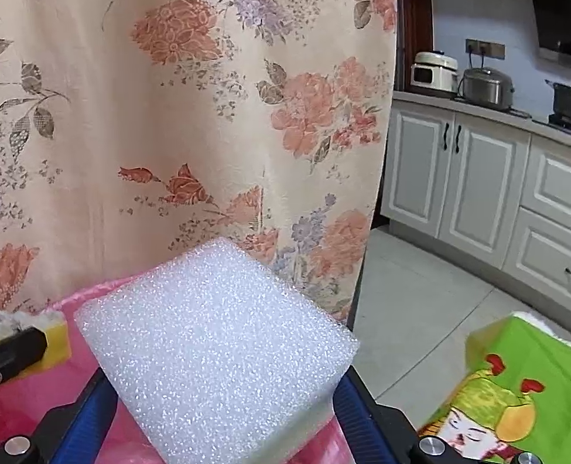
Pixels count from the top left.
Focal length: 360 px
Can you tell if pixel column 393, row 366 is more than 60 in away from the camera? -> Nope
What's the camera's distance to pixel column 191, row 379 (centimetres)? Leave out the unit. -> 8.7
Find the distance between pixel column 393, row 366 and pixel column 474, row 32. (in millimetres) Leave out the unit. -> 1927
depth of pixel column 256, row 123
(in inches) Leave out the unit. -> 14.9
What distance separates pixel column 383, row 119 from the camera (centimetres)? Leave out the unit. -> 53.6
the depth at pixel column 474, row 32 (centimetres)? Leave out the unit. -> 171.4
